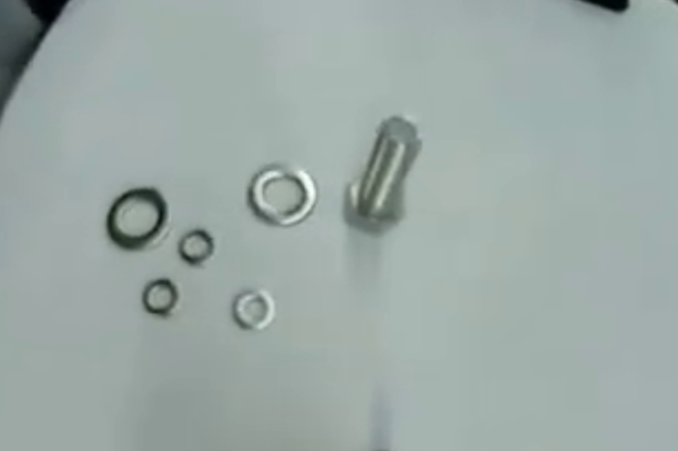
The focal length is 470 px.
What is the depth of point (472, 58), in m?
0.306
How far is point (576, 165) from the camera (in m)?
0.289
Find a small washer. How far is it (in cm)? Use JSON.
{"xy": [270, 176], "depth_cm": 24.3}
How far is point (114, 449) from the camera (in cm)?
18.4
